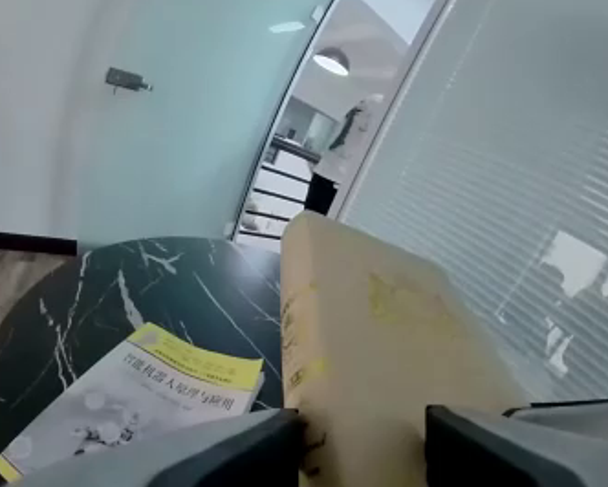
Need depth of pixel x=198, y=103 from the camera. 55.1 inches.
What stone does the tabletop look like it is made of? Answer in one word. Marble
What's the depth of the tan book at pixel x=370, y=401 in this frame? 3.8 inches.
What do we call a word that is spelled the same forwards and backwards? A word spelled the same in both directions is called a palindrome.
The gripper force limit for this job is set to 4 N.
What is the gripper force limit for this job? The gripper force limit is 4 N.
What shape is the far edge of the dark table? Curved and rounded
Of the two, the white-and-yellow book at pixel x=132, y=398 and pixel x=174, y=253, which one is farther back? Pixel x=174, y=253.
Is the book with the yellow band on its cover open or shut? It is shut
